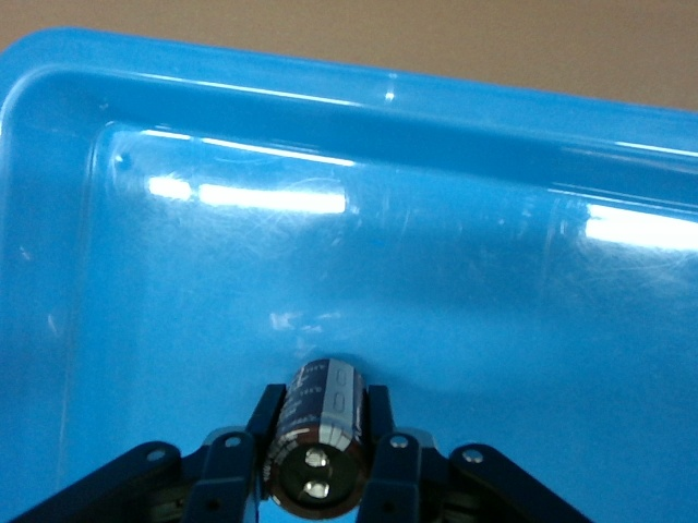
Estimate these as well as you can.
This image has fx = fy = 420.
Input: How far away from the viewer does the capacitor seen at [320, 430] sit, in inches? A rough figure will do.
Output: 5 inches
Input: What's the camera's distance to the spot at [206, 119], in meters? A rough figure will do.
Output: 0.16 meters
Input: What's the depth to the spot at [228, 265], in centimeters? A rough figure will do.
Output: 17 centimeters
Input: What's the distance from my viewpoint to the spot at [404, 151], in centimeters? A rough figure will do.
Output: 16 centimeters
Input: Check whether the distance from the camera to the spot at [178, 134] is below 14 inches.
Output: yes
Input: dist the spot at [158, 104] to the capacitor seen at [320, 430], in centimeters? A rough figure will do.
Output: 13 centimeters
